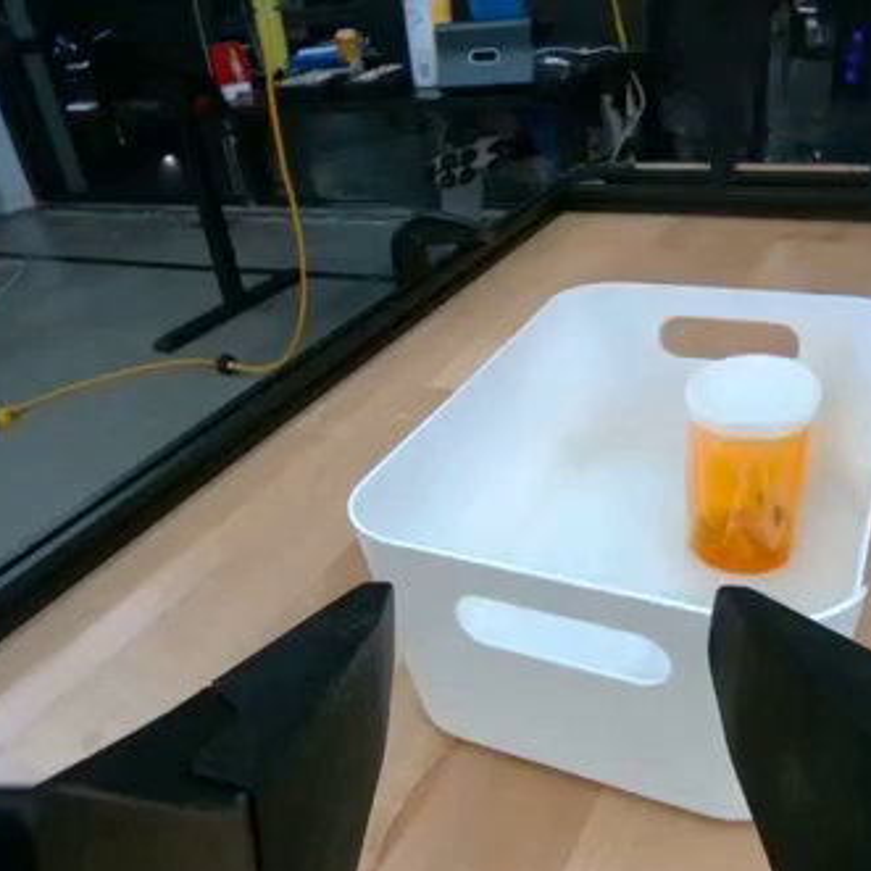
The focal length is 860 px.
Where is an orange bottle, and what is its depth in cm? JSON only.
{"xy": [751, 393], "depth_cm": 29.8}
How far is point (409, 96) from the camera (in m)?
2.012
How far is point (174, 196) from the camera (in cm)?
438.6
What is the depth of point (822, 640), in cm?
8.4
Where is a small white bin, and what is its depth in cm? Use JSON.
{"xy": [522, 509], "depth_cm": 35.1}
